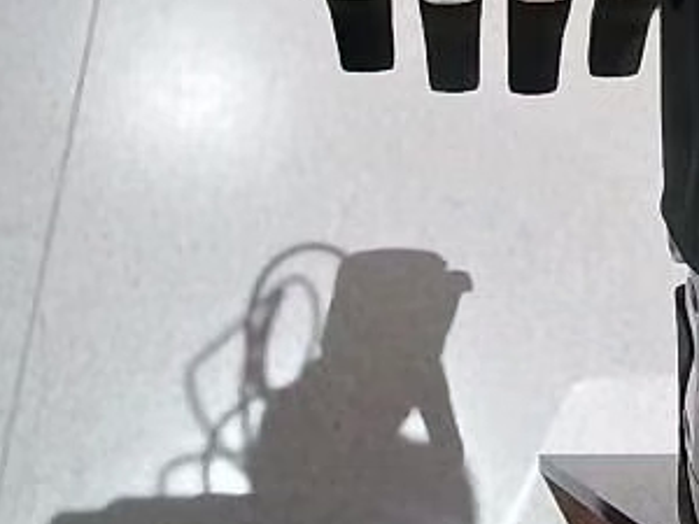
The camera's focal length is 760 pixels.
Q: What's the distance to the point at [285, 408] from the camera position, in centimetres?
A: 58.6
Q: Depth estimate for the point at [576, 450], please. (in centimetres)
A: 57.3
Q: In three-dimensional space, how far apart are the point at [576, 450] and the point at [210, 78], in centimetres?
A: 42.2
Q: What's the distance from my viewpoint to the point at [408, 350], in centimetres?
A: 59.5
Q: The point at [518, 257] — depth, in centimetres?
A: 61.3
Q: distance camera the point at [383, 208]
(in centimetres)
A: 62.7
